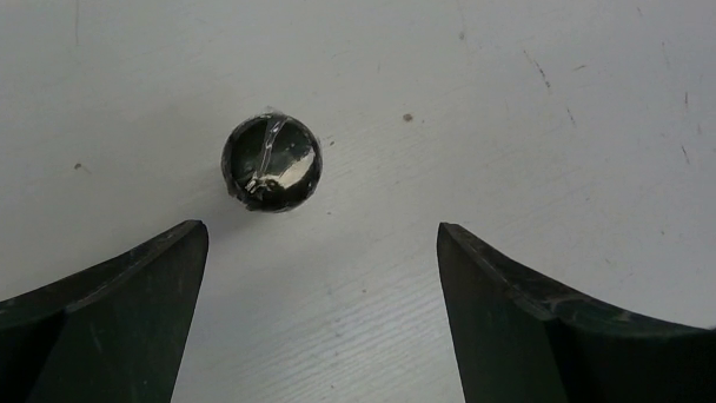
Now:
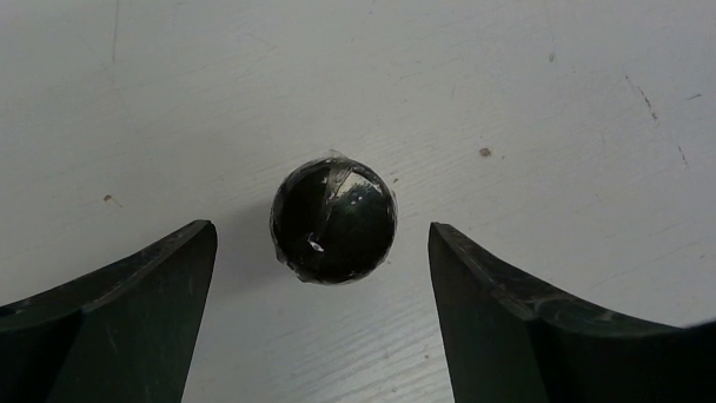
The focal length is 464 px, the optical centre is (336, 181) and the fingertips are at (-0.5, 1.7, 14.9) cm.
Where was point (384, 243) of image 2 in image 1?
[313, 179]
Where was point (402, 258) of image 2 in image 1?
[338, 209]
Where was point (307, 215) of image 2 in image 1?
[251, 158]
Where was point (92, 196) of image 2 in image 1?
[63, 164]
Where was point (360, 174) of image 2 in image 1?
[292, 125]
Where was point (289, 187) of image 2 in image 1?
[235, 138]
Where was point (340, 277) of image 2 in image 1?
[279, 205]
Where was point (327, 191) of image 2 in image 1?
[266, 139]
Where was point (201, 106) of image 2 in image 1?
[158, 83]
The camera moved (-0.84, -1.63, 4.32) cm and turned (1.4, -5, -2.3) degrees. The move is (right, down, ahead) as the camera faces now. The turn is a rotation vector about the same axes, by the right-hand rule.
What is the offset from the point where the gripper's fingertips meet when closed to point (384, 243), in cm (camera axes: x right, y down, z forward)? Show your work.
In image 1: (313, 179)
Lens distortion: small
Corrected for the turn = (313, 179) rotated by (-1.4, 5, 2.3) degrees = (353, 190)
Shift in y = 190 - 243 = -53 px
Pixels from centre = 190 - 181 = 9 px
Depth = (focal length * move down - pixels from centre * move ahead) / shift = (464 * (-1.63) - 9 * 4.32) / (-53) = (-756.32 - 38.88) / (-53) = -795.2 / (-53) = 15.0 cm
Right of the camera = (x - centre x) * depth / focal length = (384 - 336) * 15.0 / 464 = 1.6 cm
Down from the camera = (y - centre y) * depth / focal length = (243 - 181) * 15.0 / 464 = 2.0 cm
Offset = (right, down, depth) - fingertips = (1.6, 2.0, 15.0) - (-0.5, 1.7, 14.9) = (2.1, 0.3, 0.1) cm
Between the fingers? maybe
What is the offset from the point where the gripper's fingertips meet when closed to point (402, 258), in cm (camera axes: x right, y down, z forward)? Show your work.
In image 1: (338, 209)
Lens distortion: small
Corrected for the turn = (338, 209) rotated by (-1.4, 5, 2.3) degrees = (377, 221)
Shift in y = 221 - 258 = -37 px
Pixels from centre = 221 - 181 = 40 px
Depth = (focal length * move down - pixels from centre * move ahead) / shift = (464 * (-1.63) - 40 * 4.32) / (-37) = (-756.32 - 172.8) / (-37) = -929.12 / (-37) = 25.1 cm
Right of the camera = (x - centre x) * depth / focal length = (402 - 336) * 25.1 / 464 = 3.6 cm
Down from the camera = (y - centre y) * depth / focal length = (258 - 181) * 25.1 / 464 = 4.2 cm
Offset = (right, down, depth) - fingertips = (3.6, 4.2, 25.1) - (-0.5, 1.7, 14.9) = (4.1, 2.5, 10.2) cm
Between the fingers? no
